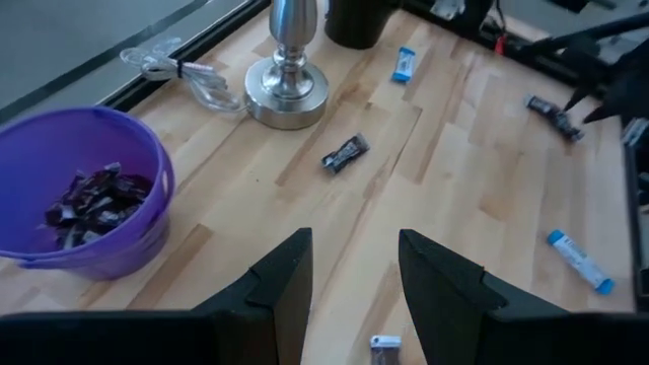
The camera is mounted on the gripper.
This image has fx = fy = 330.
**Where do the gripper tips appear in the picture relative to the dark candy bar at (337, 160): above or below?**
The gripper tips appear below the dark candy bar at (337, 160) in the picture.

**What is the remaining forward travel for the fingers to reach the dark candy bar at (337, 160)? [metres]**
Looking down the gripper's axis, the fingertips are behind the dark candy bar at (337, 160) by 0.337 metres.

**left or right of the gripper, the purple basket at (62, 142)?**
With respect to the fingers, the purple basket at (62, 142) is located on the left.

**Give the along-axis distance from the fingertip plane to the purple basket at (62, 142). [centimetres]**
Only counting the approach direction, the purple basket at (62, 142) is forward of the fingertip plane by 21.0 centimetres.

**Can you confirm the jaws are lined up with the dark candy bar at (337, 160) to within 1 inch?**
No.

